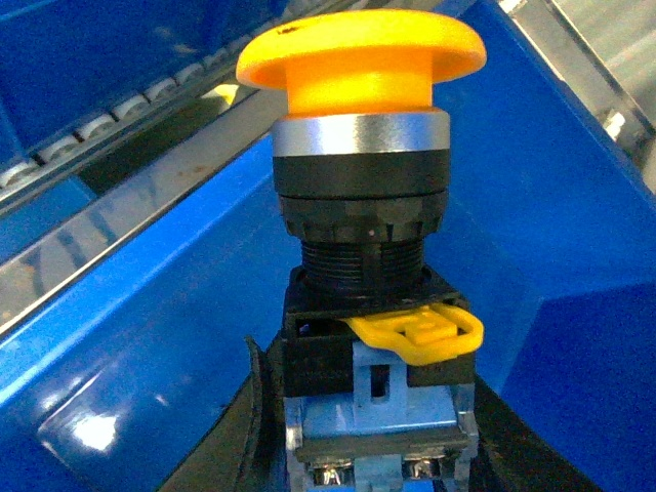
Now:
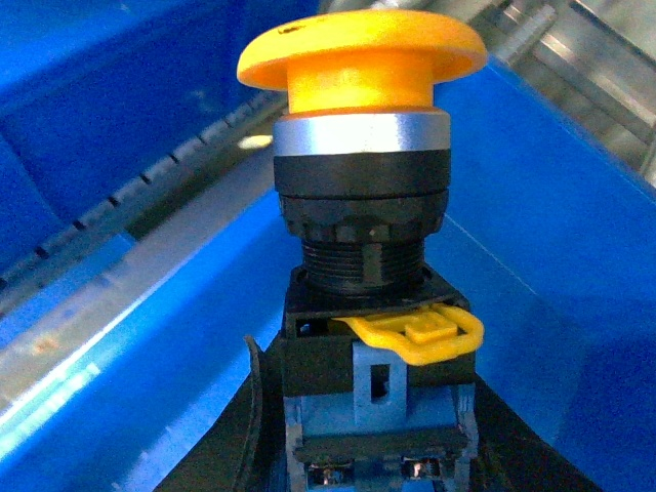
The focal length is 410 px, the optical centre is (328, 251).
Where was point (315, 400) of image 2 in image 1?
moved
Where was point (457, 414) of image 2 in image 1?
on the gripper
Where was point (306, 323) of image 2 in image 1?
on the gripper
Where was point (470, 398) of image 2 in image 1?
on the gripper
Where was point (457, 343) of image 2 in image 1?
on the gripper
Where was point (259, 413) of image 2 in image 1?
on the gripper
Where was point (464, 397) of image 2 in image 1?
on the gripper
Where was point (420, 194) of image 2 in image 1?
on the gripper
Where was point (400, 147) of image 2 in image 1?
moved
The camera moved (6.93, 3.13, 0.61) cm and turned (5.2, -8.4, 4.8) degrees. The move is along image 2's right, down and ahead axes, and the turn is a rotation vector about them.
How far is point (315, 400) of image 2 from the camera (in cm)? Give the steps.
Match in image 1: it moved, so can't triangulate
Depth by eye: about 6.7 cm
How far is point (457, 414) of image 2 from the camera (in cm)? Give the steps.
Match in image 1: it moves with the camera, so can't triangulate
Depth by eye: about 7.0 cm
